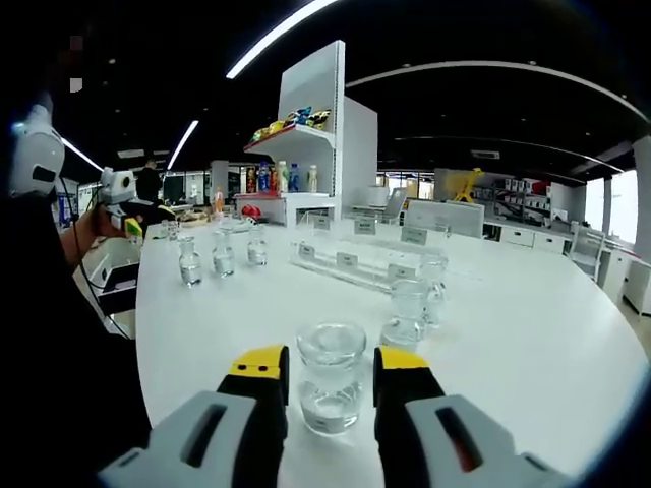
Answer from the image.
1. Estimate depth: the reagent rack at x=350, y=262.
41.2 cm
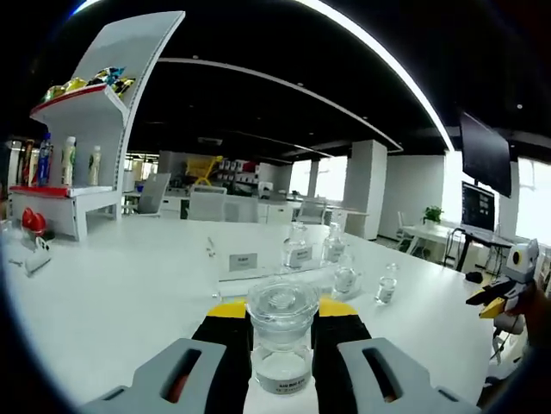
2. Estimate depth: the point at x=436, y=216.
200.8 cm
